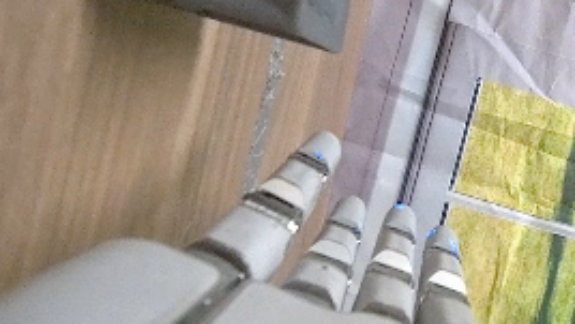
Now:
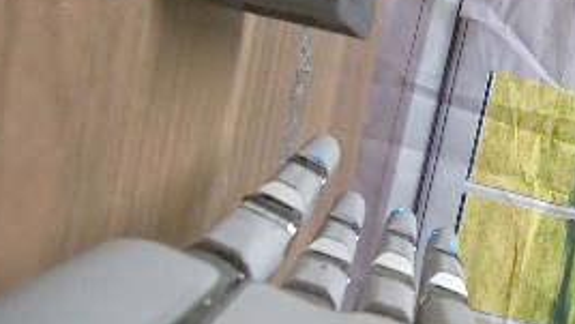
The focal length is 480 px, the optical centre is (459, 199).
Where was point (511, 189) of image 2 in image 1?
[495, 201]
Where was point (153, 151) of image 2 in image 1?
[84, 173]
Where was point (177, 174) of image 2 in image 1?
[116, 197]
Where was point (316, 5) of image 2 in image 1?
[274, 16]
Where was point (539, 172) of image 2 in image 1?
[524, 185]
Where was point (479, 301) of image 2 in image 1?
hidden
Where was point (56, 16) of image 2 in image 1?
out of view
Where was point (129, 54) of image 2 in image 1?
[51, 67]
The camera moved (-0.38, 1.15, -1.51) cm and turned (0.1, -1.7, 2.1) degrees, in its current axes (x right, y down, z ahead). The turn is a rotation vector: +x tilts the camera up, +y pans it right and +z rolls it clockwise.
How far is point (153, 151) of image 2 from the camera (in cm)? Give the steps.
Same point in image 1: (84, 173)
Lens distortion: small
Without the rotation = (84, 173) rotated by (-0.1, 1.7, -2.1) degrees = (106, 188)
Parallax in x = 106 - 153 = -47 px
Pixels from centre = 106 - 459 = -353 px
Depth = (focal length · move right - pixels from centre · move ahead) / parallax = (480 · (-0.38) - (-353) · (-1.51)) / (-47) = (-182.4 - 533.03) / (-47) = -715.43 / (-47) = 15.2 cm
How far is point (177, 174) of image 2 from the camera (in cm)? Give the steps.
Same point in image 1: (116, 197)
Lens distortion: small
Without the rotation = (116, 197) rotated by (-0.1, 1.7, -2.1) degrees = (137, 210)
Parallax in x = 137 - 177 = -40 px
Pixels from centre = 137 - 459 = -322 px
Depth = (focal length · move right - pixels from centre · move ahead) / parallax = (480 · (-0.38) - (-322) · (-1.51)) / (-40) = (-182.4 - 486.22) / (-40) = -668.62 / (-40) = 16.7 cm
